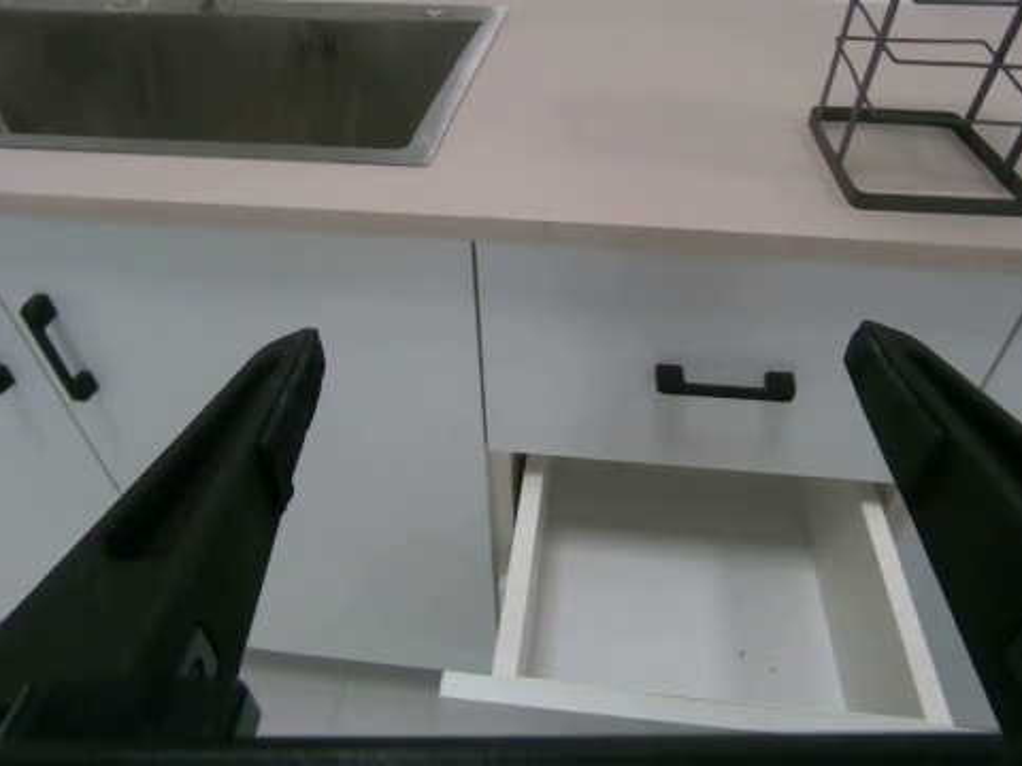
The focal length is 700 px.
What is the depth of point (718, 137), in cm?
53.4
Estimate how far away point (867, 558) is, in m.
0.591
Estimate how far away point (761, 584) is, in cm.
69.4
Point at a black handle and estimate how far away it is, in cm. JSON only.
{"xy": [39, 309], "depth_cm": 52.3}
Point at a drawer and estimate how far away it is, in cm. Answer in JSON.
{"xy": [705, 607], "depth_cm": 67.6}
